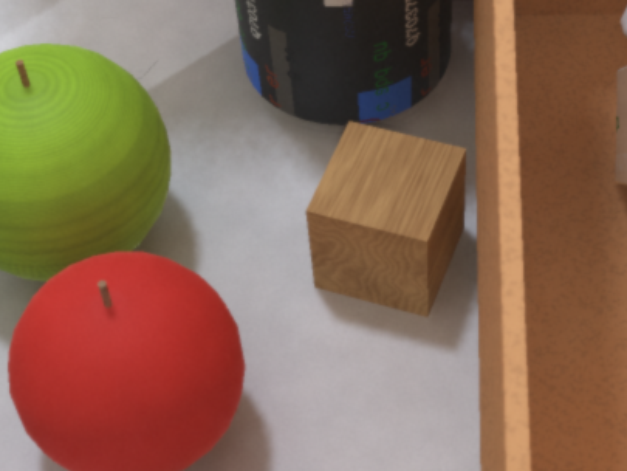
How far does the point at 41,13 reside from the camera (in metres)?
0.626

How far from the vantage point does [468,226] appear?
540mm

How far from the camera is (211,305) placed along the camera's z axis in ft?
1.500

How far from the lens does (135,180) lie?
19.56 inches

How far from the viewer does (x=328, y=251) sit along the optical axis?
0.508 m

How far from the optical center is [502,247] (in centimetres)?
31.9

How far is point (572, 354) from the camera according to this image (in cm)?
49.9

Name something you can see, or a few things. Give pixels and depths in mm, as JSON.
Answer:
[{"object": "block", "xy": [387, 217], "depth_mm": 491}]
